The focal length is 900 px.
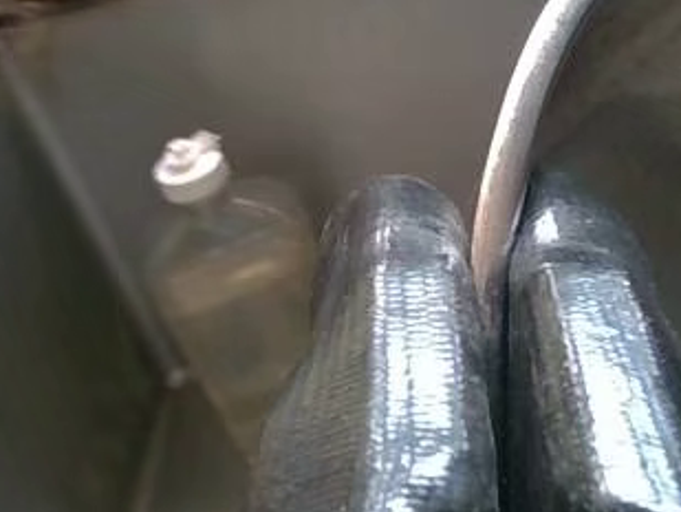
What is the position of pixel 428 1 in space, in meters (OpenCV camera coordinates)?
(0.039, -0.112, 0.374)

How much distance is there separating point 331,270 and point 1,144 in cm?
35.1

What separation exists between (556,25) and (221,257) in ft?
0.996

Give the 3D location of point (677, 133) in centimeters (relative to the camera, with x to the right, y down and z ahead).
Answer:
(5.4, -1.9, 13.4)

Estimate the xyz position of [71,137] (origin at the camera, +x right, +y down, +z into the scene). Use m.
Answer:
(-0.127, -0.056, 0.420)

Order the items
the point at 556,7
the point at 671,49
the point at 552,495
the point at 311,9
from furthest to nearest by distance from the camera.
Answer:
the point at 311,9
the point at 671,49
the point at 556,7
the point at 552,495

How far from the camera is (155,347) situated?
0.483 m

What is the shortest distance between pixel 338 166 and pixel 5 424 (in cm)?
18.2

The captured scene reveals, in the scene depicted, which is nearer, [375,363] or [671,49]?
[375,363]

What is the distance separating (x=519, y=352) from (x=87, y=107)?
37.7 centimetres

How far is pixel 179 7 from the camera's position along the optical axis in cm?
38.2

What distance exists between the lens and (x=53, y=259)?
1.347 feet

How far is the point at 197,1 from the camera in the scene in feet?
1.247

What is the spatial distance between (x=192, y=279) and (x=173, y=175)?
47 mm

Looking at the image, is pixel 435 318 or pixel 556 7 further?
pixel 556 7

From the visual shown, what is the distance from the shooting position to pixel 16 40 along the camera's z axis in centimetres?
39.3

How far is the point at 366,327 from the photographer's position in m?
0.062

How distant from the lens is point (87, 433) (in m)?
0.408

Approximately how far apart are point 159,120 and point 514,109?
349mm

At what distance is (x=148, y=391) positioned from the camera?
0.473 meters

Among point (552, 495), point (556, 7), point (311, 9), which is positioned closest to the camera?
point (552, 495)

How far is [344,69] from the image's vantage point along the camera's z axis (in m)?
0.396

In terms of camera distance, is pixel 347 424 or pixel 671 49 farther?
pixel 671 49
